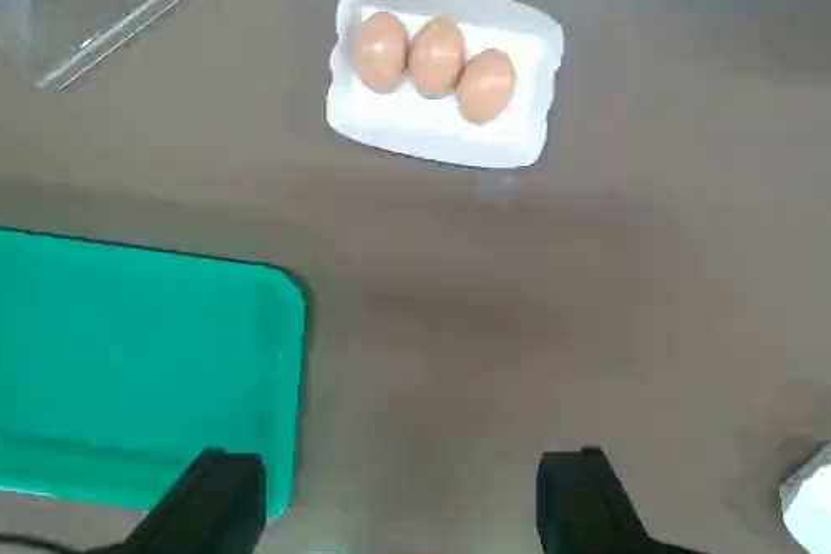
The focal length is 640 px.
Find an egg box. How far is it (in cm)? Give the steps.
Location: (405, 123)
Endpoints: (332, 52), (553, 95)
Size in the image = √((553 − 332)² + (95 − 52)²) = 225 px
Actual size ≈ 17.5 cm
Distance = focal length × actual size / size in the image = 640 × 17.5 / 225 = 49.8 cm
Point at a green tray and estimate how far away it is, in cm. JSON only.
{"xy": [93, 364], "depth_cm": 59.6}
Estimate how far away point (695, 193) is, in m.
0.539
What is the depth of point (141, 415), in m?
0.613
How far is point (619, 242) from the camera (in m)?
0.553
